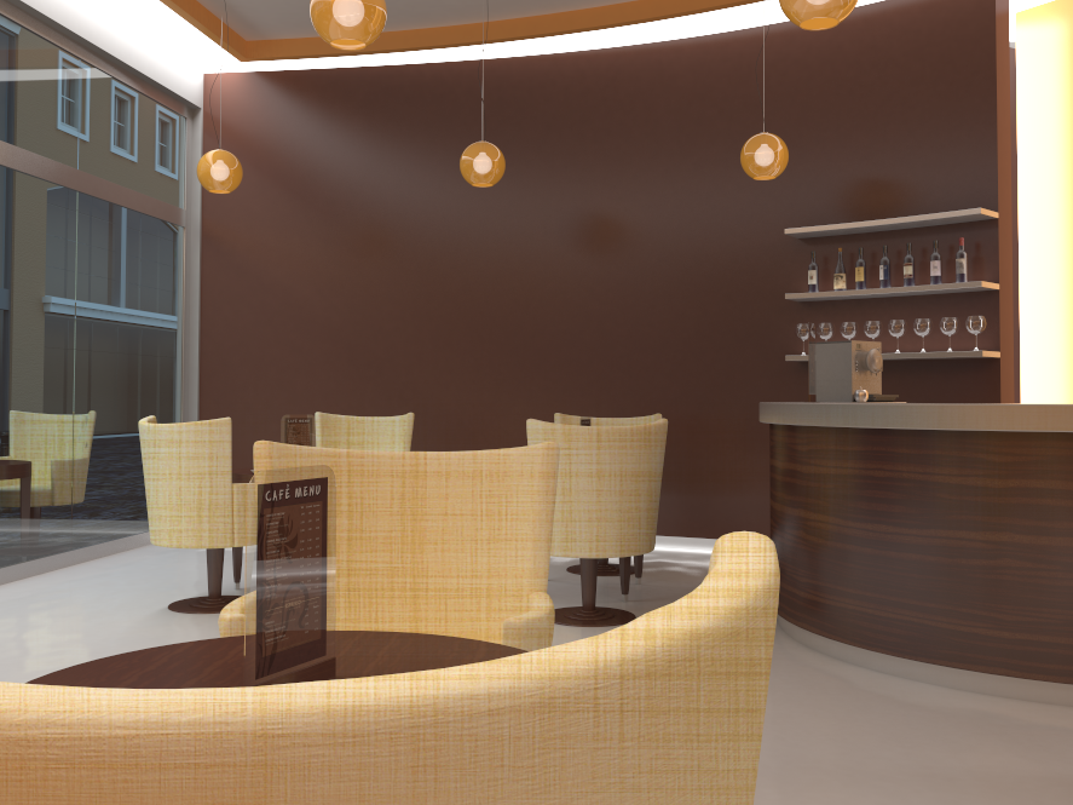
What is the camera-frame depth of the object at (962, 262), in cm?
671.0
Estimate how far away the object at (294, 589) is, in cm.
160.5
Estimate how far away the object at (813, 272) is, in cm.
734.1
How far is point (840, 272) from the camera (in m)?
7.21
